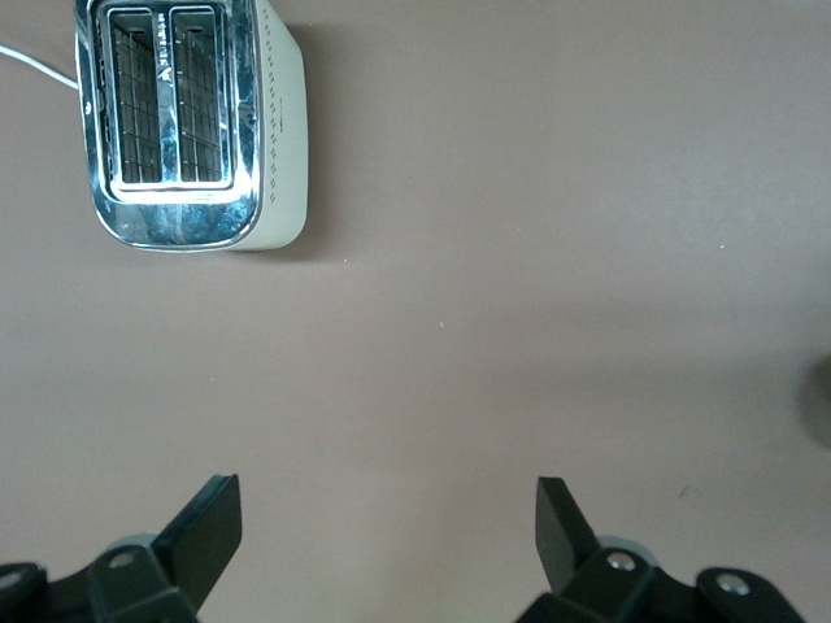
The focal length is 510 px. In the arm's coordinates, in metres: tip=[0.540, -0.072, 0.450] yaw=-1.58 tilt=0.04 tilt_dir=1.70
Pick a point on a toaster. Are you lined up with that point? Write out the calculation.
Toaster: pixel (191, 87)
Spot straight below the gripper: (426, 332)
Gap right in the image ≈ -0.200 m
Gap up in the image ≈ 0.242 m
Image right, in the arm's axes = (cos(yaw), sin(yaw)) = (cos(-1.58), sin(-1.58)) = (-0.009, -1.000)
Image up, in the arm's axes = (-sin(yaw), cos(yaw)) = (1.000, -0.009)
Move = gap right * image right + gap up * image up = -0.200 * (-0.009, -1.000) + 0.242 * (1.000, -0.009) = (0.244, 0.198) m
Goal = tip + move = (0.540, -0.072) + (0.244, 0.198) = (0.784, 0.126) m
Distance to move = sqrt(0.244^2 + 0.198^2) = 0.314 m
Lined up (within 0.02 m)? 0.314 >= 0.02, so no
